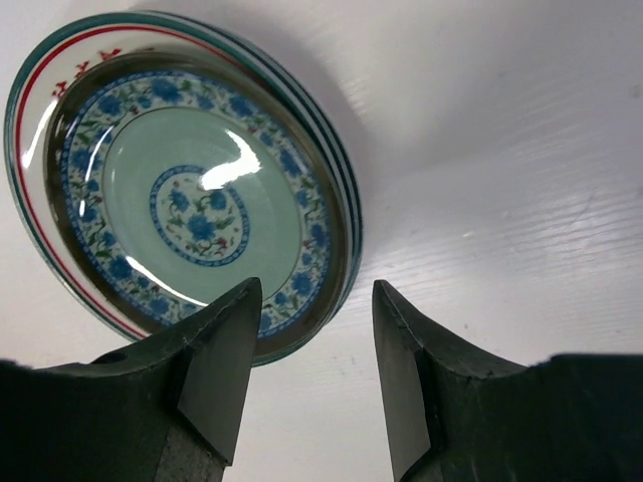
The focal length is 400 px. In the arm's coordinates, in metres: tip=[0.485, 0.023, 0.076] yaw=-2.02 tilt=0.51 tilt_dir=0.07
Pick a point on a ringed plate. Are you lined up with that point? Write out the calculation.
Ringed plate: at (23, 151)
Spot straight below the gripper: (332, 259)
Offset right in the image ≈ -0.152 m
Offset up in the image ≈ 0.040 m
Image right, in the arm's axes = (cos(yaw), sin(yaw)) = (cos(-2.02), sin(-2.02)) = (-0.434, -0.901)
Image up, in the arm's axes = (-sin(yaw), cos(yaw)) = (0.901, -0.434)
Move = offset right × image right + offset up × image up = -0.152 × (-0.434, -0.901) + 0.040 × (0.901, -0.434) = (0.102, 0.120) m
Goal = tip + move = (0.485, 0.023) + (0.102, 0.120) = (0.587, 0.143) m
Length of the move = √(0.102² + 0.120²) = 0.157 m
Lined up (within 0.02 m)? 0.157 ≥ 0.02, so no
